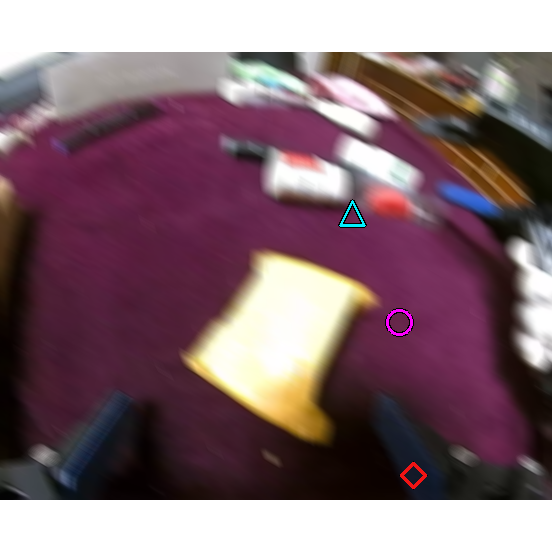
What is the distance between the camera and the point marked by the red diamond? 6.7 cm
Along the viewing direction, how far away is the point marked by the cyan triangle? 22.4 cm
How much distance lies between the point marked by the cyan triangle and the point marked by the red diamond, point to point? 19.5 cm
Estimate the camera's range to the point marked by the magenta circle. 16.5 cm
